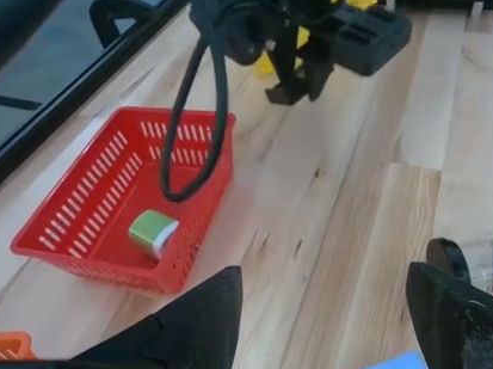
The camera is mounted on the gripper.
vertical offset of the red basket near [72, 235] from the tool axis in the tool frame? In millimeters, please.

Go 60 mm down.

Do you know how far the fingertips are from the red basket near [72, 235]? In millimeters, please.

Distance from the fingertips to the red basket near [72, 235]: 257 mm.

